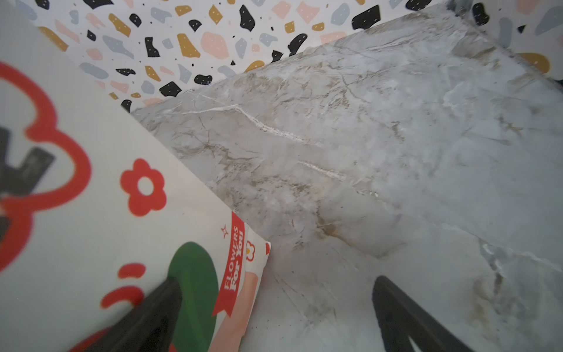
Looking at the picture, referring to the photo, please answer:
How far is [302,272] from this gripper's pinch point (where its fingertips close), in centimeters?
12.0

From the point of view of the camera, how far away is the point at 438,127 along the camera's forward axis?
0.789 ft

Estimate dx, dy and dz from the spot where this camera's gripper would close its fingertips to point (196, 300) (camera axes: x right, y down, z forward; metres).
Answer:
(-0.045, 0.016, 0.017)

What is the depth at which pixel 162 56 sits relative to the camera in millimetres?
470

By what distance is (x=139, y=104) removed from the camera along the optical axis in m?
0.568

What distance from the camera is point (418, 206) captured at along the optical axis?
20.2 cm

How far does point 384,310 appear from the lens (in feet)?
0.279

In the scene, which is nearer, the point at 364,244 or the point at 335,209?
the point at 364,244

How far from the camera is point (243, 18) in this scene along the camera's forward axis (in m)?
0.415

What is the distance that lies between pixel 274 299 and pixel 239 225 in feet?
0.309

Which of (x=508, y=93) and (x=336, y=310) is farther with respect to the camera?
(x=508, y=93)

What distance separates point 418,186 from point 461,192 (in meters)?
0.036

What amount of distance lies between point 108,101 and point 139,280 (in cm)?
6.7

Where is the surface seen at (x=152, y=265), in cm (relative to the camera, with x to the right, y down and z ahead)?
(-5.5, 3.8, 8.7)

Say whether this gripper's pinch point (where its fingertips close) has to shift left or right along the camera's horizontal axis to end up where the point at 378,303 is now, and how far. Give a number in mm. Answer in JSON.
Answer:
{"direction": "right", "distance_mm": 48}

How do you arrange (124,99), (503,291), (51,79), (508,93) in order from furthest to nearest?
(124,99)
(508,93)
(503,291)
(51,79)

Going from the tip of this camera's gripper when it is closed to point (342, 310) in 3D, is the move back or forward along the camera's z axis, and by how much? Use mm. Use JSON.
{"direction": "forward", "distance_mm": 83}

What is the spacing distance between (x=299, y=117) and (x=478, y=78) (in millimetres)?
240

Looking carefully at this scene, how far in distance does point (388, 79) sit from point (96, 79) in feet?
2.222

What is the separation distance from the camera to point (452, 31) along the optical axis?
0.322 metres

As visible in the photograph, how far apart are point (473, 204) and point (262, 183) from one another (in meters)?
0.227

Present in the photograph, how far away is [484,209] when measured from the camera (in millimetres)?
184

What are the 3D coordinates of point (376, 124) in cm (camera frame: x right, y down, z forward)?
(13.6, -6.5, 27.1)

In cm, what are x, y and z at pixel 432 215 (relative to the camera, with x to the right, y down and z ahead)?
(15.3, 3.8, 19.4)

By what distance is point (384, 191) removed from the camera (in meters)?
0.220

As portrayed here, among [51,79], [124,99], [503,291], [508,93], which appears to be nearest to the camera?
[51,79]

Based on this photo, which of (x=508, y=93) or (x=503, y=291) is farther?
(x=508, y=93)
